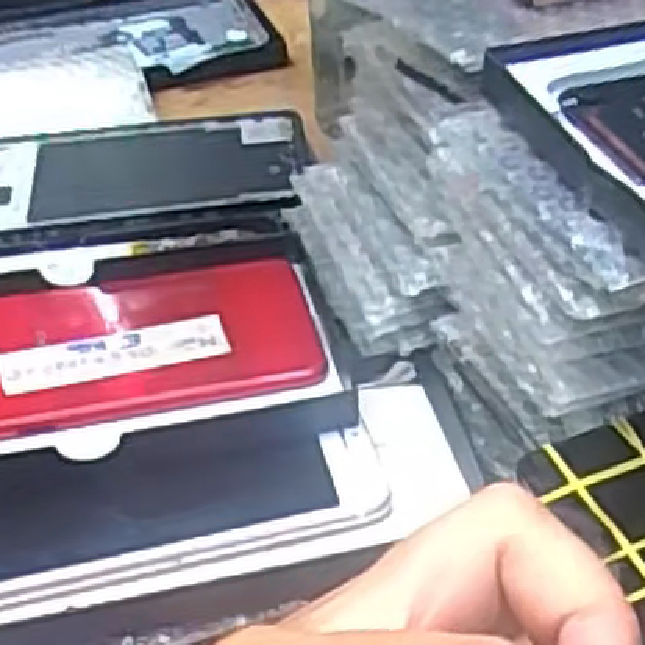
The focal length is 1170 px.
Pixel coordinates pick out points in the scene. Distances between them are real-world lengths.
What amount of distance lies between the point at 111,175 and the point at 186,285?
3.92 inches

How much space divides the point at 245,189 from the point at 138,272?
7.7 centimetres

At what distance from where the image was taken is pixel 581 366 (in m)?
0.344

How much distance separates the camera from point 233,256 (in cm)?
47.0

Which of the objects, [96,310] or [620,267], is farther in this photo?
[96,310]

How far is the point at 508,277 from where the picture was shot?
0.349 meters

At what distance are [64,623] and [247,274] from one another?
0.548ft

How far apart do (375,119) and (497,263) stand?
0.114 meters

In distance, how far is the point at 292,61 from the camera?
2.223 ft

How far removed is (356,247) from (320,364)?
0.048m

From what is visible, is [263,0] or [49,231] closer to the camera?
[49,231]

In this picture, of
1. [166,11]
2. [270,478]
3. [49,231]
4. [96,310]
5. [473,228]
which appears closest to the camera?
[473,228]

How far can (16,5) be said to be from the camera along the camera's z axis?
2.318 feet

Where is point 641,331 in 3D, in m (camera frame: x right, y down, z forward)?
(0.095, 0.003, 0.339)

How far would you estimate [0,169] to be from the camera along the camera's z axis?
1.791 feet

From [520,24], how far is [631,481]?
0.156m

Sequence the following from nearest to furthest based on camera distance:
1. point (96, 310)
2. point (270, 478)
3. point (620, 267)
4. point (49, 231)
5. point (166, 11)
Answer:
point (620, 267)
point (270, 478)
point (96, 310)
point (49, 231)
point (166, 11)

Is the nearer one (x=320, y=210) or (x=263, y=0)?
(x=320, y=210)

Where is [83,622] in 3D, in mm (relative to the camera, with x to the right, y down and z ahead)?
(-68, 87, 345)

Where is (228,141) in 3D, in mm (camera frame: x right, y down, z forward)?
(-42, -82, 550)

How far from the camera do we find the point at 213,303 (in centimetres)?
45.3

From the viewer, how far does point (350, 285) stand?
1.460 feet

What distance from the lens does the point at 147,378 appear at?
0.425 meters
